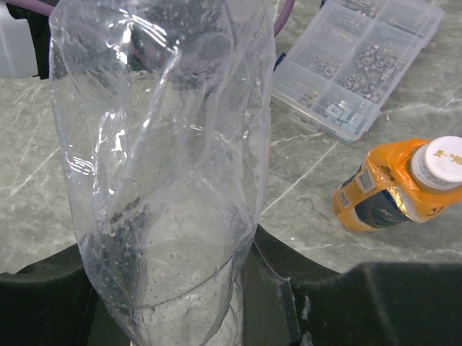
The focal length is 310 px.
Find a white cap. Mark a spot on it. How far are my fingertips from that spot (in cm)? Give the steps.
Where the fingertips would meet: at (189, 211), depth ≈ 14.9 cm
White cap: at (447, 161), depth ≈ 18.5 cm
Ahead = object depth − fingertip depth = 18.5 − 14.9 = 3.6 cm
Right of the fingertips ≈ 15.2 cm
Down from the fingertips ≈ -2.5 cm
Distance = √(ahead² + right² + down²) = √(3.6² + 15.2² + (-2.5)²) = 15.8 cm
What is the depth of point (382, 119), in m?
0.411
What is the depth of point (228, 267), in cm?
9.3
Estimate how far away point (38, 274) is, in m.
0.067
